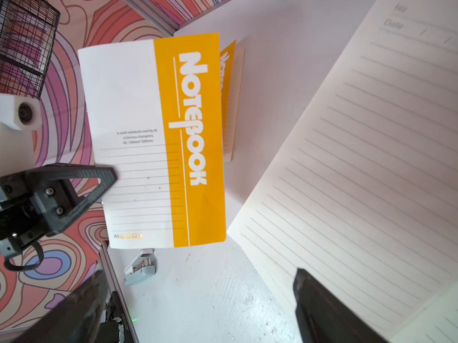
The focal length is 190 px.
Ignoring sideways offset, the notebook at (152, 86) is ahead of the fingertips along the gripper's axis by 15.1 cm.
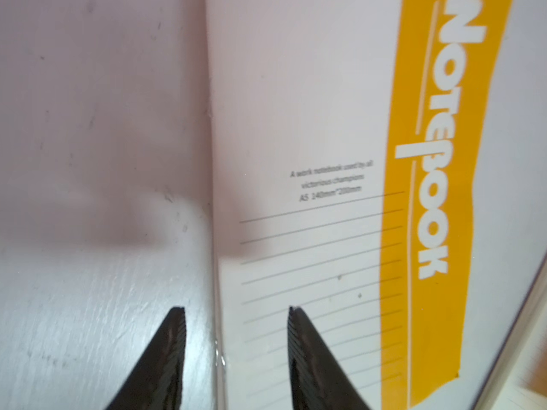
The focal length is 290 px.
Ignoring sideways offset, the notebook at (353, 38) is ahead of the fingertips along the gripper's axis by 6.1 cm.
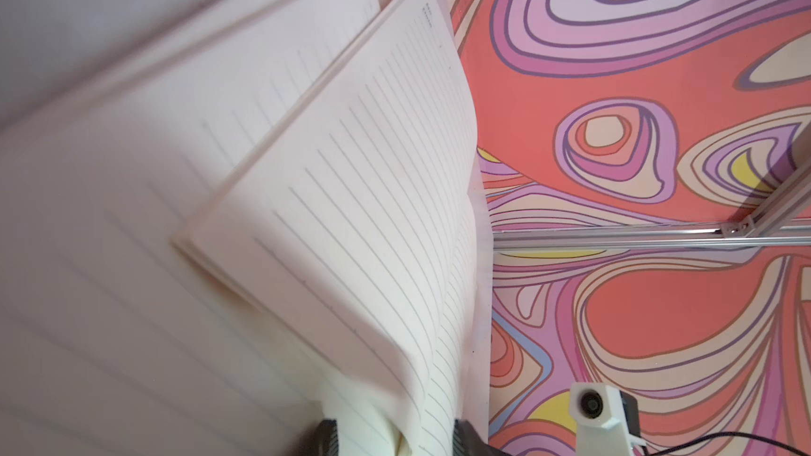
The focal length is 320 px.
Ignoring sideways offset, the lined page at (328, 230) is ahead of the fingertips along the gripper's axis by 2.4 cm.
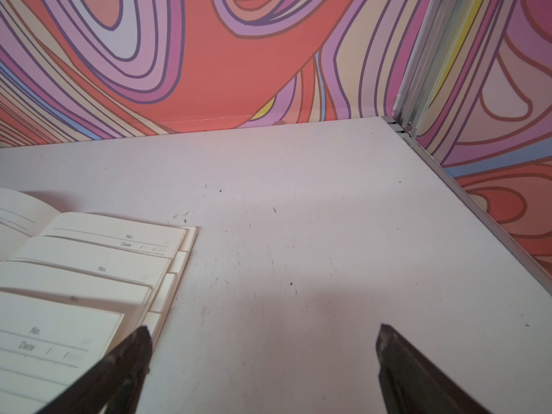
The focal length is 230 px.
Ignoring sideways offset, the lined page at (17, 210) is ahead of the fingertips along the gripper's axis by 15.8 cm.
